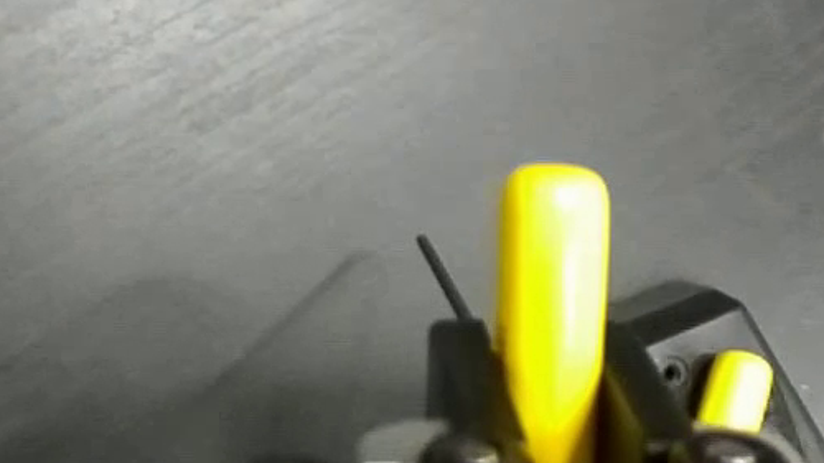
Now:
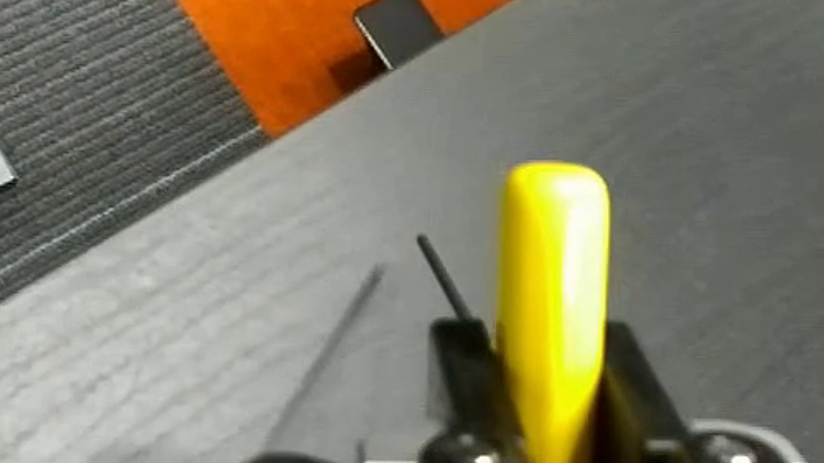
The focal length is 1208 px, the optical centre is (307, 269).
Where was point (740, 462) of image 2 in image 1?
on the gripper
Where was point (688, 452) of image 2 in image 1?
on the gripper
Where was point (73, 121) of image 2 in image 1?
out of view
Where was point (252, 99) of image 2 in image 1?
out of view
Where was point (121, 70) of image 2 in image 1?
out of view
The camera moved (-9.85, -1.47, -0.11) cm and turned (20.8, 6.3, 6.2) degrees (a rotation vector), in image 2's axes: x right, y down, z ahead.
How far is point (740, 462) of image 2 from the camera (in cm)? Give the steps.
In image 1: it moves with the camera, so can't triangulate
Depth ≈ 12.6 cm
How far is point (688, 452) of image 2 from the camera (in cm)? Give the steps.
In image 1: it moves with the camera, so can't triangulate
Depth ≈ 12.8 cm
